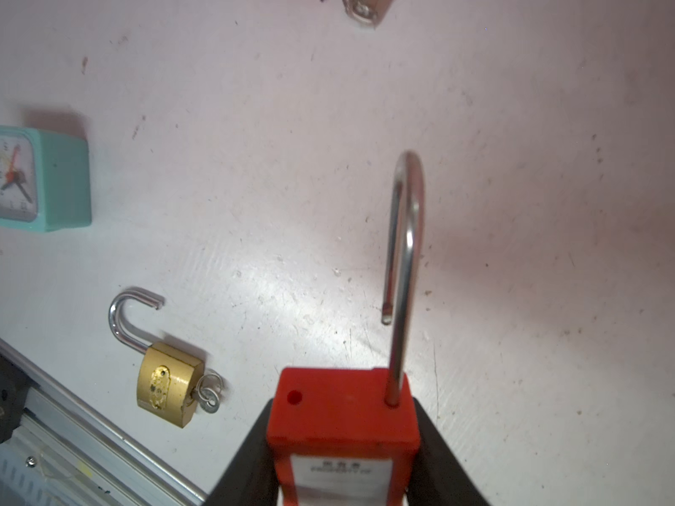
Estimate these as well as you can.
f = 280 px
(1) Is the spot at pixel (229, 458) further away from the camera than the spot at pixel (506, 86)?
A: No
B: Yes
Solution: B
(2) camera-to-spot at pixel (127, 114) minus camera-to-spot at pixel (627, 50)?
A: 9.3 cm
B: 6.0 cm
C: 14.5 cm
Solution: B
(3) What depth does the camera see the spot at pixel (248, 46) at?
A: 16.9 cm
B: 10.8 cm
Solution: A
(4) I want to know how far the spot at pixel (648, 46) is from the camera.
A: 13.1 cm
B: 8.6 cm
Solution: A
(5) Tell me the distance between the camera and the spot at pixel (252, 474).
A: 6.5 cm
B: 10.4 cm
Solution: A
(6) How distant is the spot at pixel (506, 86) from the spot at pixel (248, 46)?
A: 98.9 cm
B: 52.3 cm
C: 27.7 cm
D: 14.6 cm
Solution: D
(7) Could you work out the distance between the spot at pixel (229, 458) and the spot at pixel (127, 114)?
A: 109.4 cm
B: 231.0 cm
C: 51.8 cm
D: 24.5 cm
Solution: D
